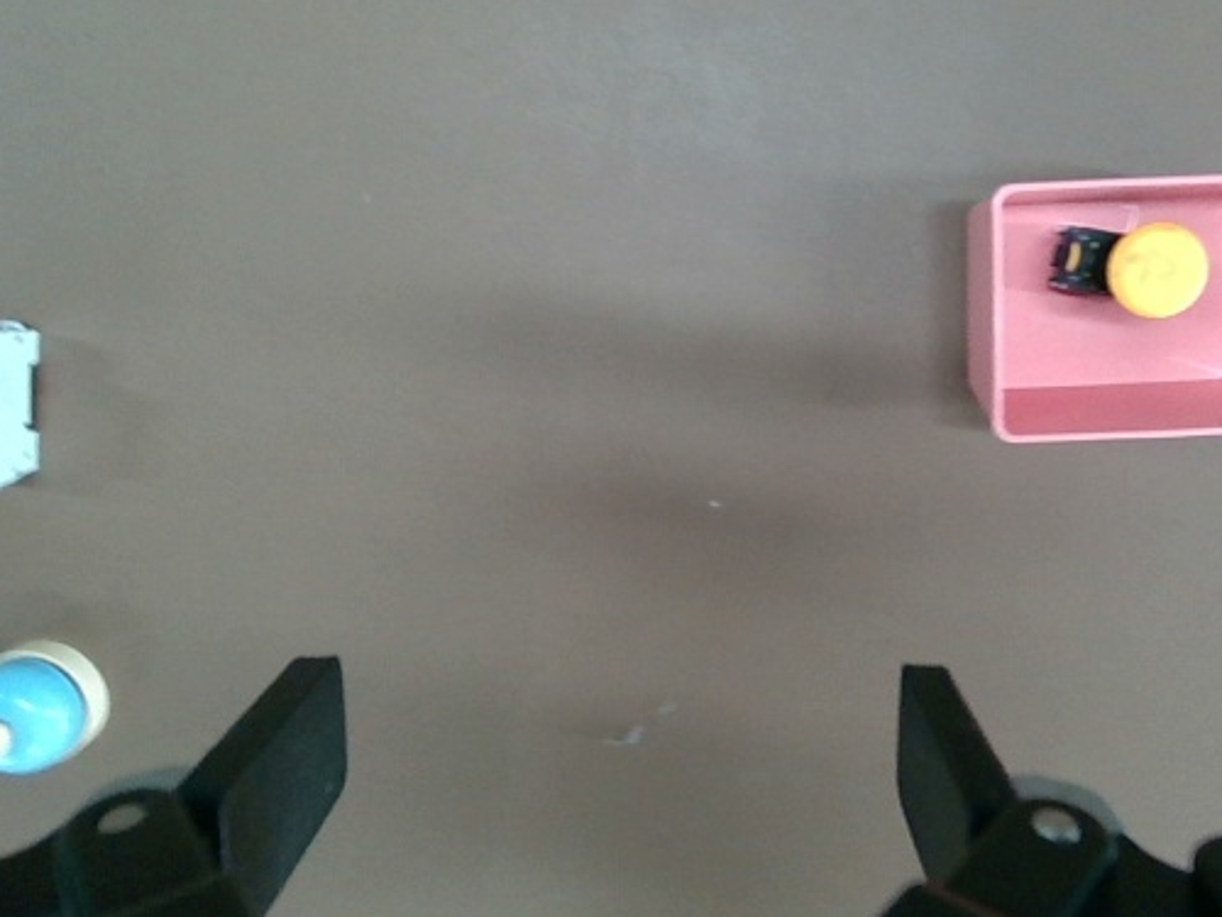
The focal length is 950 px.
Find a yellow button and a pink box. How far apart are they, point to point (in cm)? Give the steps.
Yellow button: pixel (1157, 272), depth ≈ 38.1 cm
Pink box: pixel (1064, 365), depth ≈ 46.8 cm
Difference across the image ≈ 4.0 cm
Depth difference = 46.8 − 38.1 = 8.7 cm
Distance = √(difference across the image² + depth difference²) = √(4.0² + 8.7²) = 9.6 cm
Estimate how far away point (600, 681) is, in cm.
49.8
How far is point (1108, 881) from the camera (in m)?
0.097
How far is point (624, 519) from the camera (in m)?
0.485
